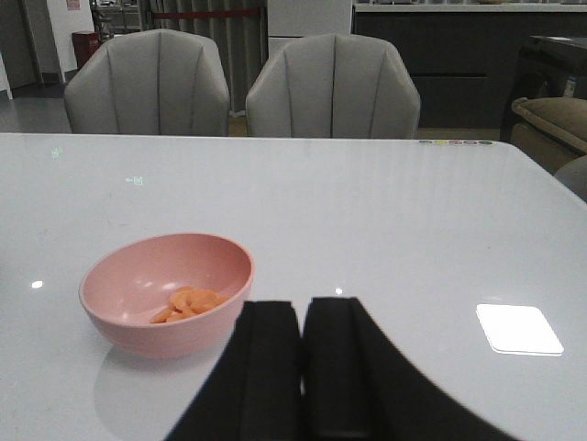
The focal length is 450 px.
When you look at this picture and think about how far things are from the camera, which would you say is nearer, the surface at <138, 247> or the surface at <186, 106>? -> The surface at <138, 247>
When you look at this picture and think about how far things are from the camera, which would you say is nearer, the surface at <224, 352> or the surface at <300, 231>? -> The surface at <224, 352>
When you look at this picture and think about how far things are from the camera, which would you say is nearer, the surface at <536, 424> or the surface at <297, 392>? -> The surface at <297, 392>
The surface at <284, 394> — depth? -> 3.3 inches
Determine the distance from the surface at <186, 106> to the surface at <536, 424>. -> 49.2 inches
